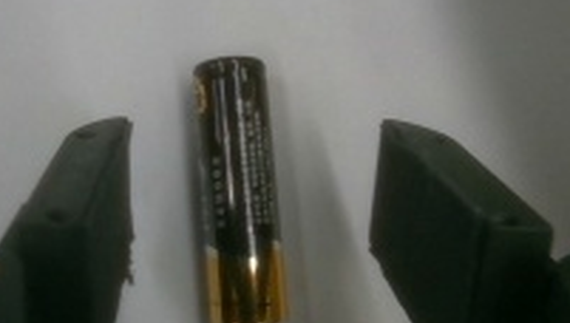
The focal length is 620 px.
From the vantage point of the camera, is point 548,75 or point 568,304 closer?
point 568,304

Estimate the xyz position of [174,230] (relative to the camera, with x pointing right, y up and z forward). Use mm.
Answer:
(-22, -14, 121)

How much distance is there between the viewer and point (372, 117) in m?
0.13

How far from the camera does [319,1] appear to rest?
130 mm

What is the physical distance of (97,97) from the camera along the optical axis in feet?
0.40

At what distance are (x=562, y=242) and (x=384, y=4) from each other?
6.0cm

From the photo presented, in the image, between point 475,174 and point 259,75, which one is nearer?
point 475,174

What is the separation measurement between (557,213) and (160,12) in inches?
3.56

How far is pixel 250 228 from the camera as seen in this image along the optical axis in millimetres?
110

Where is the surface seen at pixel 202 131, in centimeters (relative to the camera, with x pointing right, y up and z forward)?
(-1.6, 0.6, 11.4)

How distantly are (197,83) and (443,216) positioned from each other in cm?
5.5

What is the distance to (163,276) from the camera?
120 millimetres

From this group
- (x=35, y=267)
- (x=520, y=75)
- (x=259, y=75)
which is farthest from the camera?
(x=520, y=75)

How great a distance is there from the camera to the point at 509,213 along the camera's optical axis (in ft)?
0.24

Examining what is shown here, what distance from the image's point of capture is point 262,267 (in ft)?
0.36

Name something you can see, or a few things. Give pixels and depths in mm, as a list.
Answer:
- battery (242, 194): 111 mm

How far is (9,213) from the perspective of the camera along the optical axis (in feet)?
0.38

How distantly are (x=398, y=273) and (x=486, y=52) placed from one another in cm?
6.2
